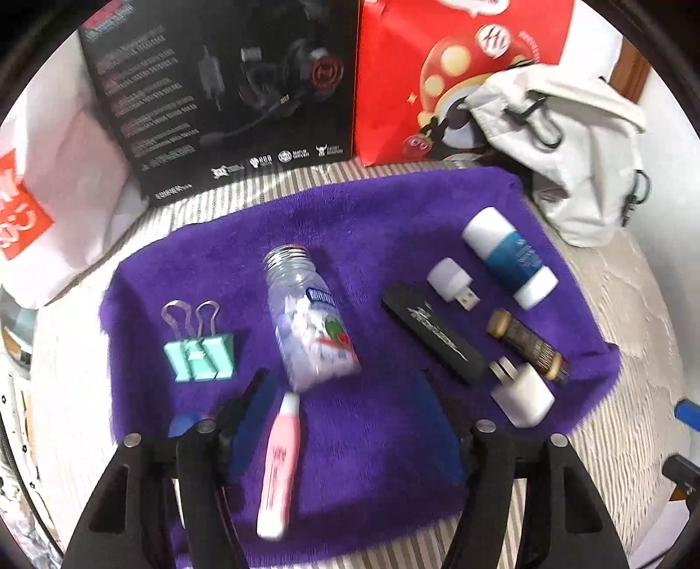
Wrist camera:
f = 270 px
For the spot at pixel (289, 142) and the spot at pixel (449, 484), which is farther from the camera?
Of the spot at pixel (289, 142) and the spot at pixel (449, 484), the one farther from the camera is the spot at pixel (289, 142).
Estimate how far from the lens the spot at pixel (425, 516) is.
The image puts the spot at pixel (425, 516) at a depth of 11.1 cm.
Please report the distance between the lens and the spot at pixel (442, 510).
The distance between the lens and the spot at pixel (442, 510) is 11.2 cm.
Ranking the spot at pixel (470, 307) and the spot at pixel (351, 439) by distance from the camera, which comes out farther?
Of the pair the spot at pixel (470, 307) and the spot at pixel (351, 439), the one farther out is the spot at pixel (470, 307).
